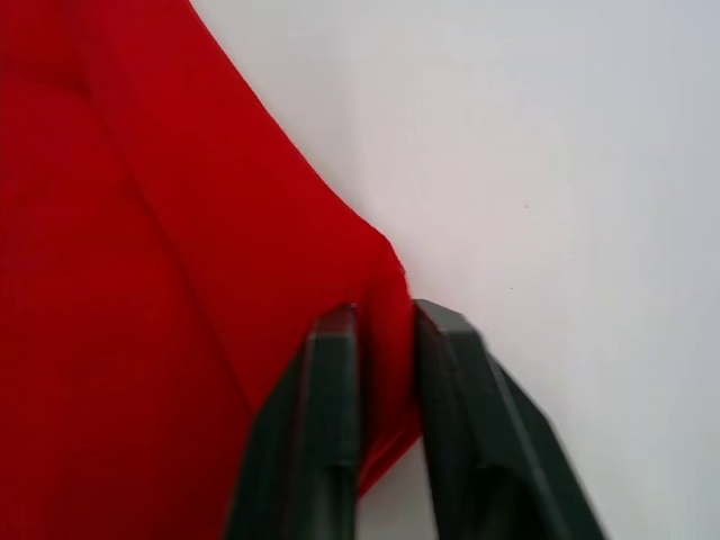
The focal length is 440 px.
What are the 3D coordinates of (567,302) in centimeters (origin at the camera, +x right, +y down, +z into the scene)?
(5.1, 0.9, 10.8)

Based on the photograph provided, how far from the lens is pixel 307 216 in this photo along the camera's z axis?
0.363ft

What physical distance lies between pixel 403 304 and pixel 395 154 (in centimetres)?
5.6

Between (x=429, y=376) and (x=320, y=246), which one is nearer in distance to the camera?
(x=429, y=376)

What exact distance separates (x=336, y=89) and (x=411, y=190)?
0.137 feet

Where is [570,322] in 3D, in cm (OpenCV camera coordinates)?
(5.1, 1.3, 10.6)

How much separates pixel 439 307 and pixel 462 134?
2.60 inches

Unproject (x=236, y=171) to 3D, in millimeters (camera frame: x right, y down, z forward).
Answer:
(-33, -25, 118)

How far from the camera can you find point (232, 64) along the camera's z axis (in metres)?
0.134

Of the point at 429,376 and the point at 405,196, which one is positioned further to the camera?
the point at 405,196

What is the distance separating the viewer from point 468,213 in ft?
0.390

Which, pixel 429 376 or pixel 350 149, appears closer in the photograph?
pixel 429 376

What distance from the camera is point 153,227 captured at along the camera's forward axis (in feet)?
0.400

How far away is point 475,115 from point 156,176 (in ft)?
0.305

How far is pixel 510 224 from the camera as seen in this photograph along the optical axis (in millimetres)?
117

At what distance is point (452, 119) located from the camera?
12.9 centimetres

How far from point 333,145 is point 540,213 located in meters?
0.061

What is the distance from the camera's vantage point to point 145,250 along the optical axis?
0.389ft

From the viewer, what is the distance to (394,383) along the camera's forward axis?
80 mm

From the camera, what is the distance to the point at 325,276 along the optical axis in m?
0.103
